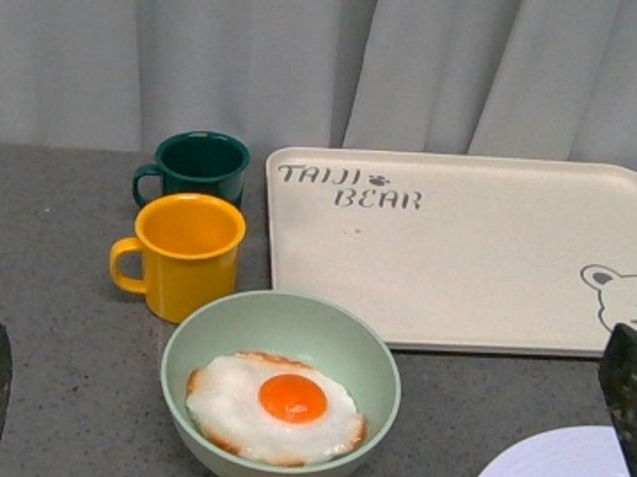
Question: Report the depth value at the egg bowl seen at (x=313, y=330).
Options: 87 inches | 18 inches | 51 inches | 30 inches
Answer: 18 inches

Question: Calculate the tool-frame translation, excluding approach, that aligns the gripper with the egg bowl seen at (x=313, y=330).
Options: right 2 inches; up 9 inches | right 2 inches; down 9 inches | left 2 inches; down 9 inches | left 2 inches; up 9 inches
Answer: right 2 inches; down 9 inches

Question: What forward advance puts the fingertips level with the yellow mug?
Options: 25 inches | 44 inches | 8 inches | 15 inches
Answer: 15 inches

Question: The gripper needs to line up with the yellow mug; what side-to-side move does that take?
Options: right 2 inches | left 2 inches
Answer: left 2 inches

